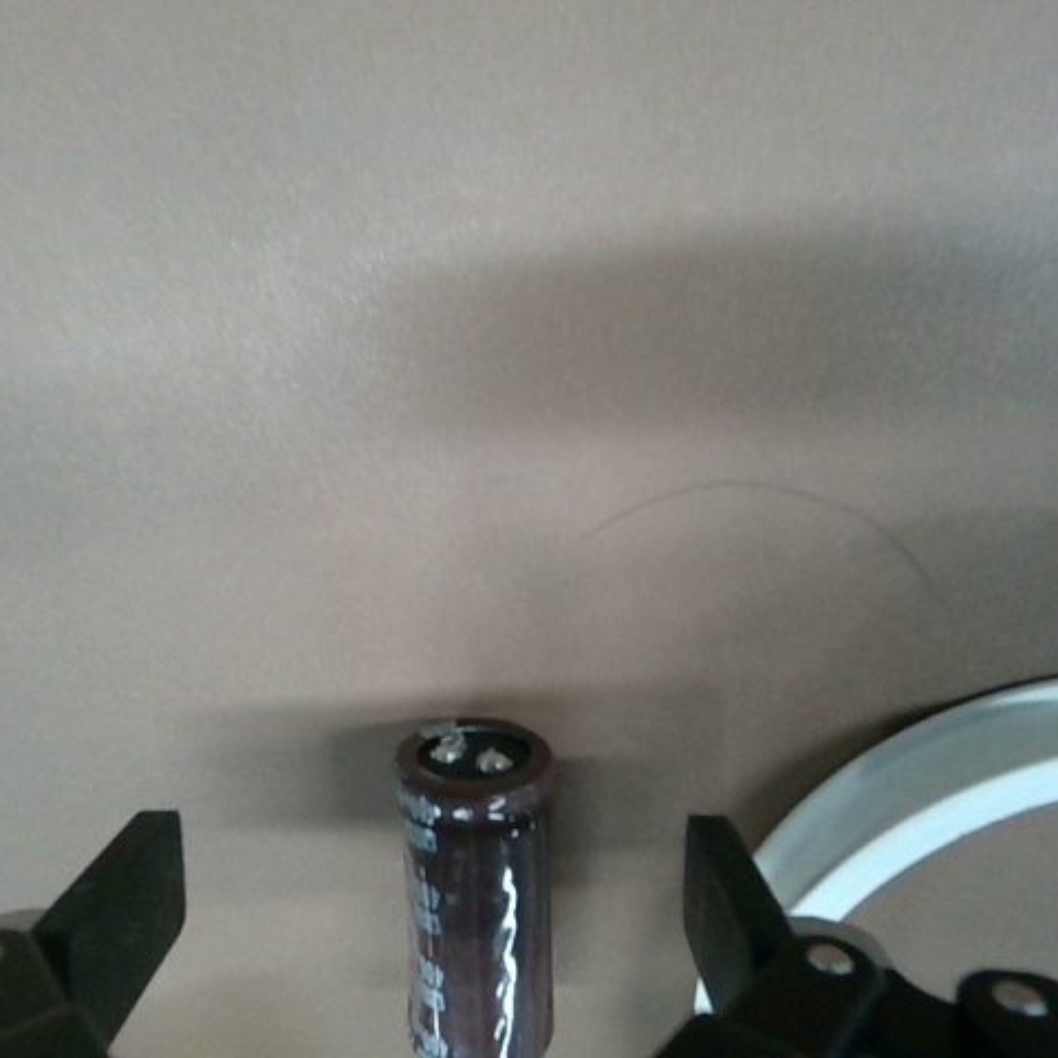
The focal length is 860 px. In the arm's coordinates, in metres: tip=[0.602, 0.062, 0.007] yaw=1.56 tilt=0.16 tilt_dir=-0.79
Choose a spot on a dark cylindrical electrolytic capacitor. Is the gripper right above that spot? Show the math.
Dark cylindrical electrolytic capacitor: pixel (472, 776)
Going straight down, the gripper lands at: (433, 861)
Error right in the image ≈ 0.009 m
Error up in the image ≈ 0.021 m
Image right, in the arm's axes = (cos(yaw), sin(yaw)) = (cos(1.56), sin(1.56)) = (0.011, 1.000)
Image up, in the arm's axes = (-sin(yaw), cos(yaw)) = (-1.000, 0.011)
Move = error right × image right + error up × image up = 0.009 × (0.011, 1.000) + 0.021 × (-1.000, 0.011) = (-0.021, 0.009) m
Goal = tip + move = (0.602, 0.062) + (-0.021, 0.009) = (0.581, 0.071) m
Length of the move = √((-0.021)² + 0.009²) = 0.023 m
Lined up (within 0.02 m)? 0.023 ≥ 0.02, so no
